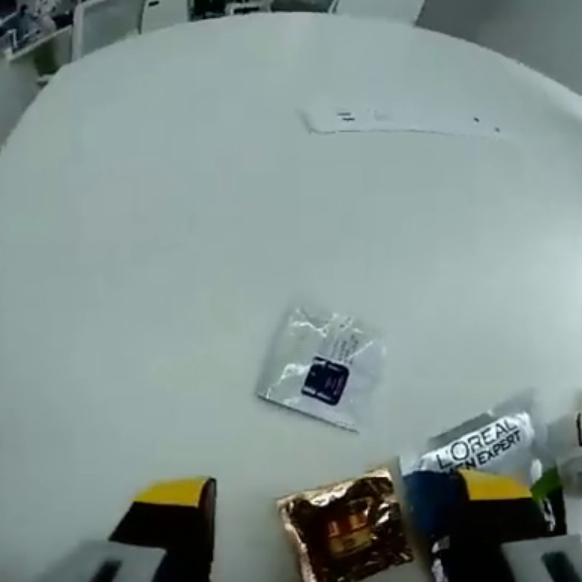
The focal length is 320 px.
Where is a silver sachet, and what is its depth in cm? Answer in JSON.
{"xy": [318, 368], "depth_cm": 17.8}
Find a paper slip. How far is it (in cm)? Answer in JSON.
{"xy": [399, 119], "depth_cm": 28.4}
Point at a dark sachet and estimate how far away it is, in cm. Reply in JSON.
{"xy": [482, 450], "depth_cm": 17.0}
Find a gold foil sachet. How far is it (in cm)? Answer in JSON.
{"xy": [344, 531], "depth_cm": 14.7}
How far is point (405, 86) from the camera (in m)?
0.325
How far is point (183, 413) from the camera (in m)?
0.161
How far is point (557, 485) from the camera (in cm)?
16.2
